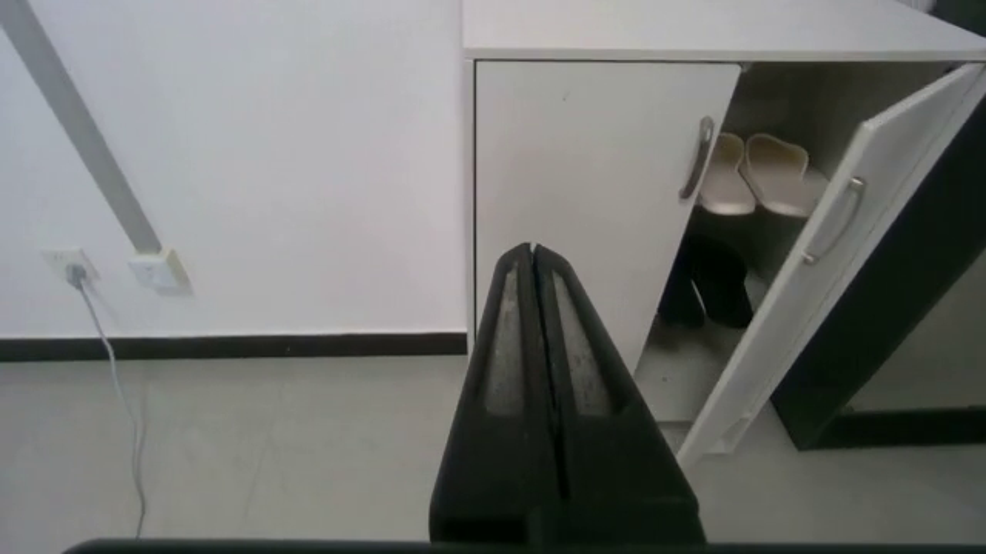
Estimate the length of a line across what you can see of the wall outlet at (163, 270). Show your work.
Physical span: about 7.7 cm
Opposite edges: (136, 276), (181, 267)
Apparent span = sqrt((181 - 136)^2 + (276 - 267)^2) = 46 px
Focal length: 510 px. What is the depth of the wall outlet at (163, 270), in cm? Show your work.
Distance = focal length * physical span / apparent span = 510 * 7.7 / 46 = 85.4 cm
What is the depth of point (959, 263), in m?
0.62
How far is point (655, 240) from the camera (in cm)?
55.1
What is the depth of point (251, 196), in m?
0.79
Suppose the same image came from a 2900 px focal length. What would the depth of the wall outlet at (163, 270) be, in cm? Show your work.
Distance = focal length * physical span / apparent span = 2900 * 7.7 / 46 = 485.4 cm
